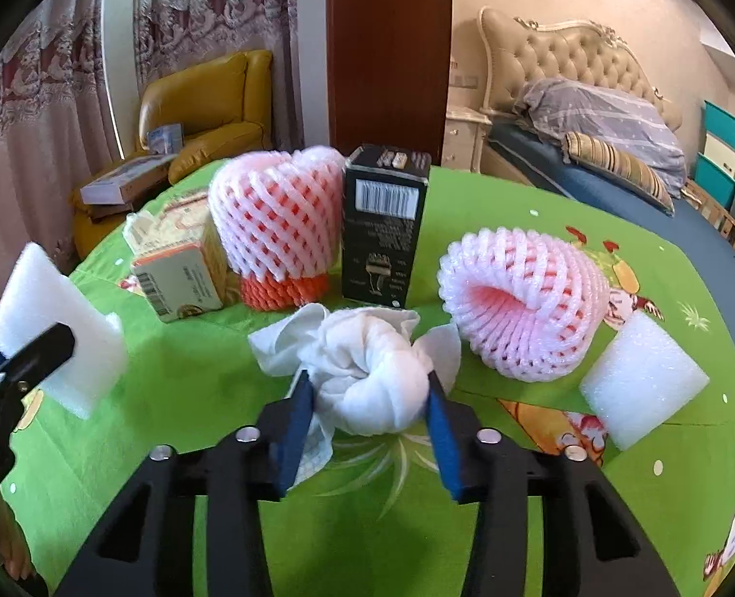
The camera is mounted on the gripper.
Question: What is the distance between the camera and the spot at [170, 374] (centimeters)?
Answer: 14.1

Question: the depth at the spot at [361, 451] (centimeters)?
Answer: 11.6

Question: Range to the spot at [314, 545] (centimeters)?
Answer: 8.5

